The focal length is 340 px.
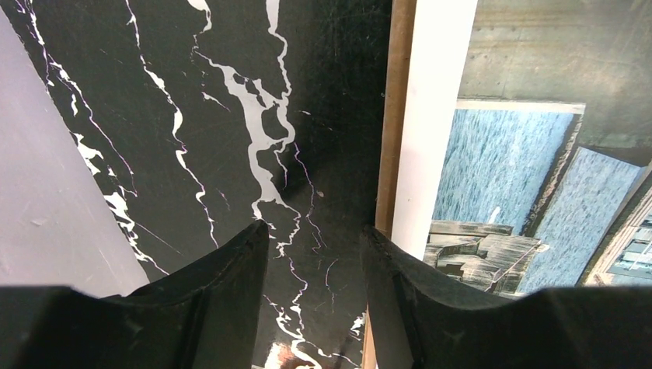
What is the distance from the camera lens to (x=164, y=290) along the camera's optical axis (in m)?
0.07

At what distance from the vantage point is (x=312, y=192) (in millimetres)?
143

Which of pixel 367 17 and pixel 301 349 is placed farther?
pixel 301 349

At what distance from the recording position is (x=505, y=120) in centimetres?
10.1

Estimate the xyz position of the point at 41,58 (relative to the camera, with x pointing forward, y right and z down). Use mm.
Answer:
(130, -113, -50)

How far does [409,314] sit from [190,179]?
12.1 centimetres

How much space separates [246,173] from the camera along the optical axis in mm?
145

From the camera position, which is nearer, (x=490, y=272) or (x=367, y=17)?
(x=367, y=17)

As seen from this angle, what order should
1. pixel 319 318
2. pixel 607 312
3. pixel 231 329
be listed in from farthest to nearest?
pixel 319 318
pixel 231 329
pixel 607 312

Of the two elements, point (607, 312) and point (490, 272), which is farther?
point (490, 272)

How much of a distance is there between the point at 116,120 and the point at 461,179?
14.2cm

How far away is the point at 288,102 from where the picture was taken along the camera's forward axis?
118 mm

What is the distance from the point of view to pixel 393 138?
0.11 meters

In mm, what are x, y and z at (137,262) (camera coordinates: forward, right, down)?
(223, -128, 53)

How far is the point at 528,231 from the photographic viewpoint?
0.12 metres

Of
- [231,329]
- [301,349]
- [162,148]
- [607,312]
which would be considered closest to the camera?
[607,312]

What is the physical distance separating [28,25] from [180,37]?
0.06 m

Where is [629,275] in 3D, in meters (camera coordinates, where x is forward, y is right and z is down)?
(0.125, 0.112, 0.034)

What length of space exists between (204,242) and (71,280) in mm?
84

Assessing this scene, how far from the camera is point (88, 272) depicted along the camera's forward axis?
0.665 ft

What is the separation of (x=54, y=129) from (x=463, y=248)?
0.19m

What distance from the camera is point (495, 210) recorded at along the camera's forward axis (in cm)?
12.0
